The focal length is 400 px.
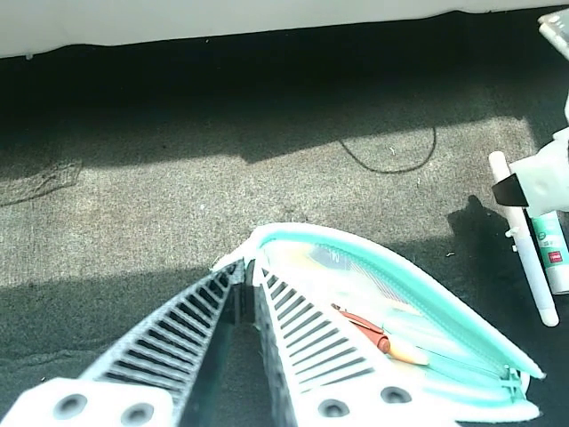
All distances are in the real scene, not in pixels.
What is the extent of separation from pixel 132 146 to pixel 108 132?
21 mm

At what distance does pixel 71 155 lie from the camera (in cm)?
29.6

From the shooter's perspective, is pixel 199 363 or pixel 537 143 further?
pixel 537 143

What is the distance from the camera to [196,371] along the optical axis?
0.087 meters

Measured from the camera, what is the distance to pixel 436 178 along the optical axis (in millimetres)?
304

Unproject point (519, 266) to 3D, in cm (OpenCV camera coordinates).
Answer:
(18.0, 4.4, 29.9)

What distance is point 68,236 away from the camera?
285mm

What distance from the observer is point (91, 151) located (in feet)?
0.975

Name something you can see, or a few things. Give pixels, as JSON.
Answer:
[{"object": "red pen", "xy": [364, 328]}, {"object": "pouch", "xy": [409, 298]}]

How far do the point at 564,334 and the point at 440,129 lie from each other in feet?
0.565

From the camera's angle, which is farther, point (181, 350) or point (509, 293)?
point (509, 293)

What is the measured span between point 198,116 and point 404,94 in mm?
163

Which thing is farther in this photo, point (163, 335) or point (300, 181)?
point (300, 181)

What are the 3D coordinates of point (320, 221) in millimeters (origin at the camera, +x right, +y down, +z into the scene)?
(33, 11, 298)

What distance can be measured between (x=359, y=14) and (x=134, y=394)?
30.1 centimetres

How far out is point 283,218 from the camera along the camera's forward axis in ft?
0.974

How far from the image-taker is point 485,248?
0.300 metres

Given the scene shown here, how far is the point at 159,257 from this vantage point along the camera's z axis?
0.938ft
